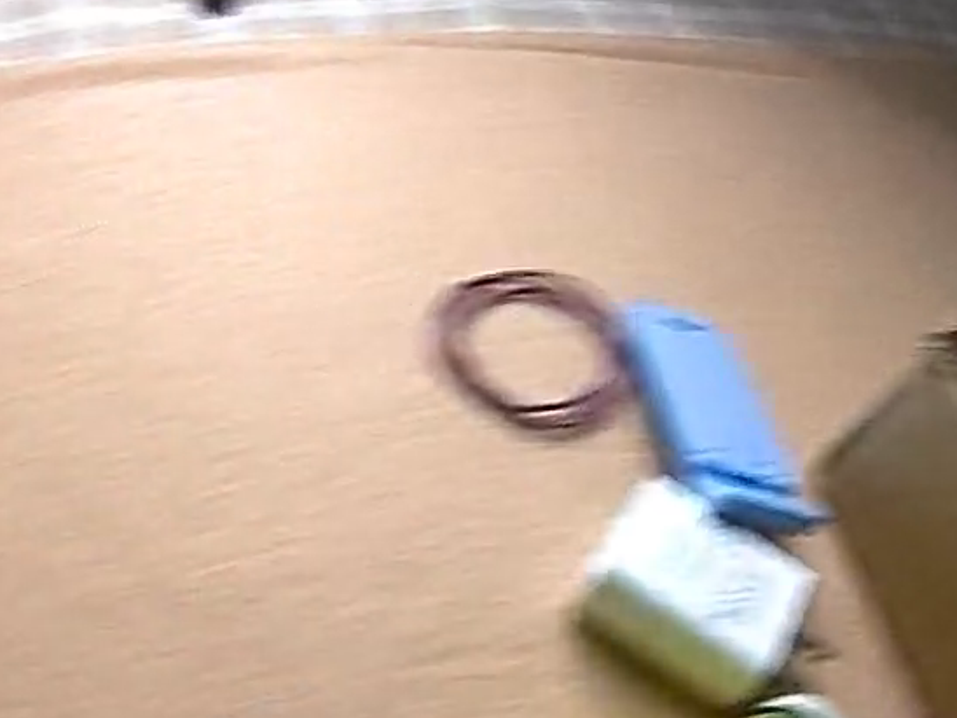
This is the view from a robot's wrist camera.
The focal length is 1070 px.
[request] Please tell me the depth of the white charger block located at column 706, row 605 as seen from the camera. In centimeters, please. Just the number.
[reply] 24.0
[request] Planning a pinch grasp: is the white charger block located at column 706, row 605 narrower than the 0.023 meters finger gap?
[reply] No
